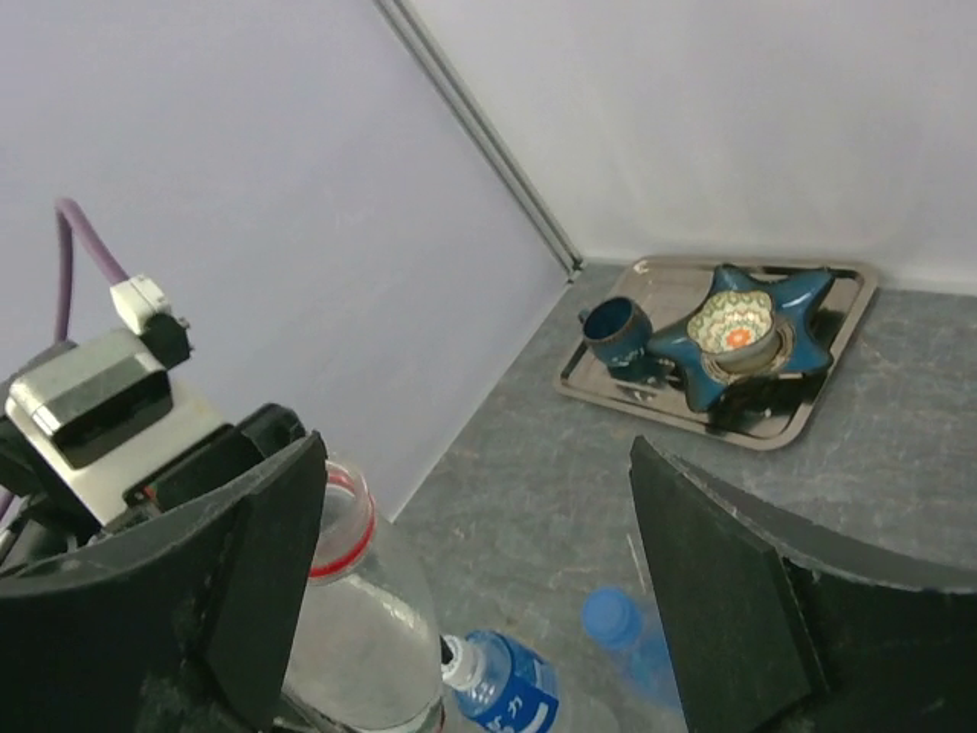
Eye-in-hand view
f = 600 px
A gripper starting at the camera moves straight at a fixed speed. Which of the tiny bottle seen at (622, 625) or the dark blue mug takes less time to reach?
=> The tiny bottle.
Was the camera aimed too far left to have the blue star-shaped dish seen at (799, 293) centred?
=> Yes.
